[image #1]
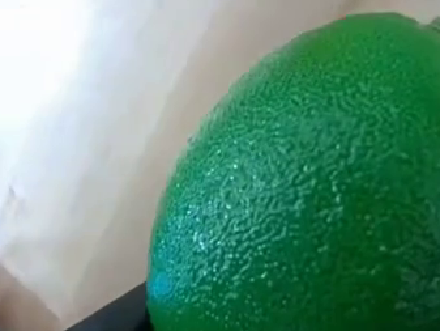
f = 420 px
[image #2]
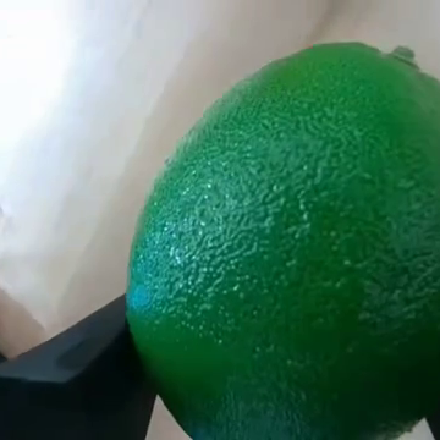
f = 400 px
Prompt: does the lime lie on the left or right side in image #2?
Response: Right

